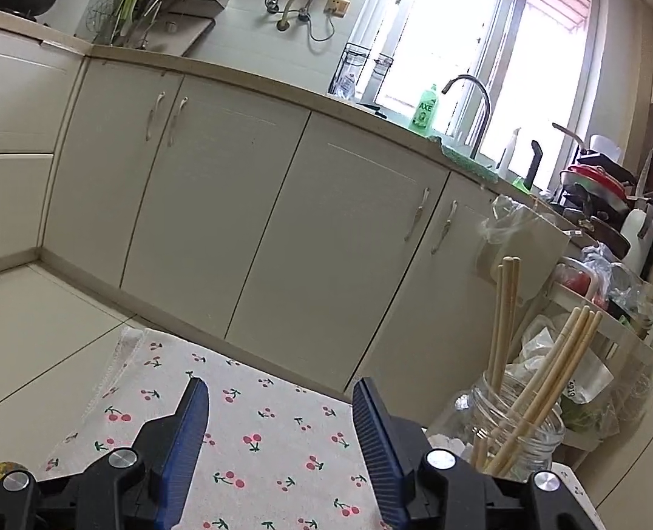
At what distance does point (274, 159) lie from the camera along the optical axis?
2.998 feet

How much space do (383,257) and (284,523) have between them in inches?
31.39

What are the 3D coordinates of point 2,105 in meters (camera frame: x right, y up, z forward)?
(-0.822, 0.450, 0.638)

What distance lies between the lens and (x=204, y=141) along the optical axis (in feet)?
3.001

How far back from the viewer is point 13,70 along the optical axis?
61.3 cm

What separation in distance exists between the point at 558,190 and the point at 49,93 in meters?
1.901

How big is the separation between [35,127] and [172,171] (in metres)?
0.475

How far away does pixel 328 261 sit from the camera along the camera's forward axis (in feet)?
3.134

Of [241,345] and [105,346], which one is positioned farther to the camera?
[241,345]

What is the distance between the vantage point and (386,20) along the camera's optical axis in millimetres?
1407

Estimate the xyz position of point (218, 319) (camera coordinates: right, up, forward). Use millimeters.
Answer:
(-306, -155, 1023)

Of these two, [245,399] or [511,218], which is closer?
[245,399]

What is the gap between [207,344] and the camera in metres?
1.046

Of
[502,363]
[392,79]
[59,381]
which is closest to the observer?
[502,363]

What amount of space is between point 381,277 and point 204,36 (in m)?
1.269

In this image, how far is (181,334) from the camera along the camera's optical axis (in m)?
1.047

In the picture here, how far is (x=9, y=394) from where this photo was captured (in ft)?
1.771

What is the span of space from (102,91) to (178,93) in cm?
27.5

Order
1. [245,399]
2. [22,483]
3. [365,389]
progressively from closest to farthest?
[22,483] < [365,389] < [245,399]

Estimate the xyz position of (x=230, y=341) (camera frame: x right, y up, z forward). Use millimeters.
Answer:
(-274, -218, 1035)

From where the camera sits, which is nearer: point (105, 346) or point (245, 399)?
point (245, 399)

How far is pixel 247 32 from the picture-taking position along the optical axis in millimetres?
1338

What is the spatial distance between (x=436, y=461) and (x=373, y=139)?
2.916 feet
